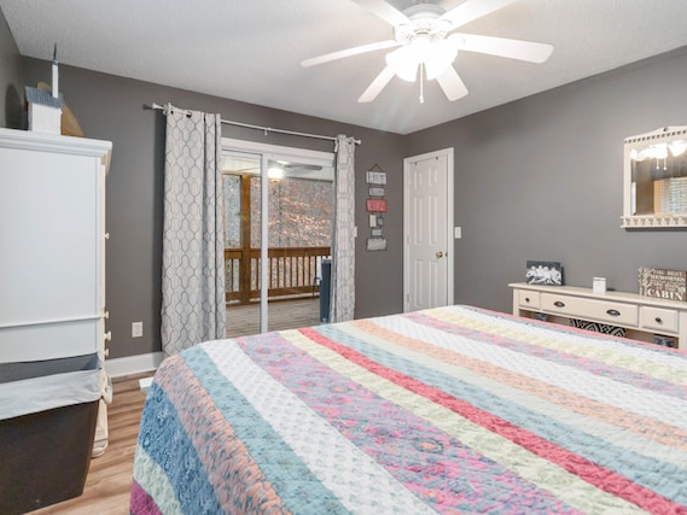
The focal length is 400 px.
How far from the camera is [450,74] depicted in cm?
229

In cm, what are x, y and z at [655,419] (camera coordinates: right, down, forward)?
(71, 37, 94)

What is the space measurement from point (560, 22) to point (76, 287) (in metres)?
3.17

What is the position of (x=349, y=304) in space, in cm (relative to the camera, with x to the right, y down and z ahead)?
(6, 52, 447)

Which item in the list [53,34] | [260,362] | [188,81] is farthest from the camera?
[188,81]

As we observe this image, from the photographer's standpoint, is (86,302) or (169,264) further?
(169,264)

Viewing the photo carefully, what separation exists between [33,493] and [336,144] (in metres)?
3.80

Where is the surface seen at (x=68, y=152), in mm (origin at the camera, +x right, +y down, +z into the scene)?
(-1408, -537, 2012)

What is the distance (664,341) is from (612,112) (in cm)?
175

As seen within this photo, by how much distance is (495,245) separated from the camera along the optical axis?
4054 mm

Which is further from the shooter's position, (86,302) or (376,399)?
(86,302)

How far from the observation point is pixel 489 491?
0.67 metres

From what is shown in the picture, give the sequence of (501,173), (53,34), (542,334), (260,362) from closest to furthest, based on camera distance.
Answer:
(260,362)
(542,334)
(53,34)
(501,173)

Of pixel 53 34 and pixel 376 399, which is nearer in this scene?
pixel 376 399

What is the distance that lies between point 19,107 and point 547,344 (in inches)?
142

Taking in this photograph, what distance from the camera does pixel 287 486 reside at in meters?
0.68

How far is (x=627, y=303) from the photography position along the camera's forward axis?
9.25 ft

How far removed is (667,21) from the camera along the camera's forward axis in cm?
248

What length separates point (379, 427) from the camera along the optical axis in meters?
0.90

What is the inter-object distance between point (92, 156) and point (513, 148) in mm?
3481

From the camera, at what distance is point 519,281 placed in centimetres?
386

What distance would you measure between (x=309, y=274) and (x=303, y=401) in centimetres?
502

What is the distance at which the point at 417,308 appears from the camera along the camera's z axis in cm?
493
